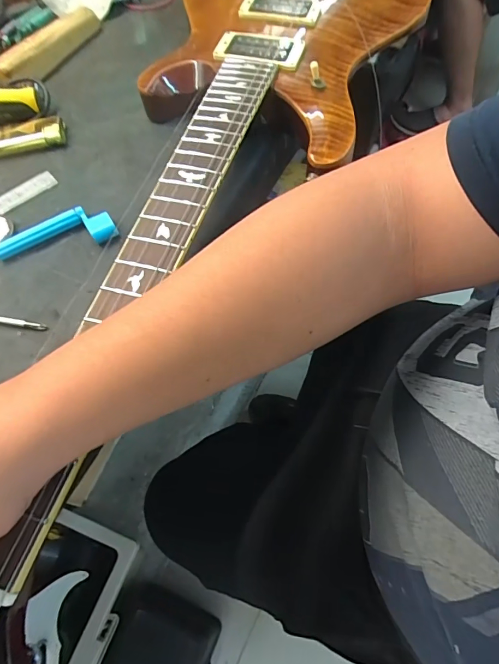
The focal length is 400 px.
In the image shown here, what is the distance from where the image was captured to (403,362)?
376 millimetres

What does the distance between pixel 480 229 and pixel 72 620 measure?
96.1 centimetres

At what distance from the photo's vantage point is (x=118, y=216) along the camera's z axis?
0.410m

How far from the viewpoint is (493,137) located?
0.207 metres

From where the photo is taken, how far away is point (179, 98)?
43.8cm

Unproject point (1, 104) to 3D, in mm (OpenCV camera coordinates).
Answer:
(-277, -256, 458)

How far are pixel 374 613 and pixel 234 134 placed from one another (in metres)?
0.486

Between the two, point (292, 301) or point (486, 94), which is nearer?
point (292, 301)

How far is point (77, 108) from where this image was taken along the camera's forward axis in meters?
0.487

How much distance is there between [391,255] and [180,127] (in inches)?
12.43

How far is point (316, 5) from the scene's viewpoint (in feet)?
1.495

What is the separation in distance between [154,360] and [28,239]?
25.3 centimetres

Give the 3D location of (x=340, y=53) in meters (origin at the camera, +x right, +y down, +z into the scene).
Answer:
(0.101, -0.309, 0.431)

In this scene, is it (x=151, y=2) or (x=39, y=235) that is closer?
(x=39, y=235)

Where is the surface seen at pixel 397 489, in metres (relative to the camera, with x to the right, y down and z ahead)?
(0.113, 0.119, 0.301)

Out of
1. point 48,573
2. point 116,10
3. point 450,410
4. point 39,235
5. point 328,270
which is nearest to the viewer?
point 328,270

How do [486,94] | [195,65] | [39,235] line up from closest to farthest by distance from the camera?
[39,235] < [195,65] < [486,94]

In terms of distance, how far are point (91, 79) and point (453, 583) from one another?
648 mm

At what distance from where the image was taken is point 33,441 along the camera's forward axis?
0.659 feet

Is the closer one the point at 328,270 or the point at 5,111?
the point at 328,270

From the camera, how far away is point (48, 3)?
55.8cm

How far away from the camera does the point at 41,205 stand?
0.423m

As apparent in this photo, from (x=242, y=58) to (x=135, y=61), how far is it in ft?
0.670
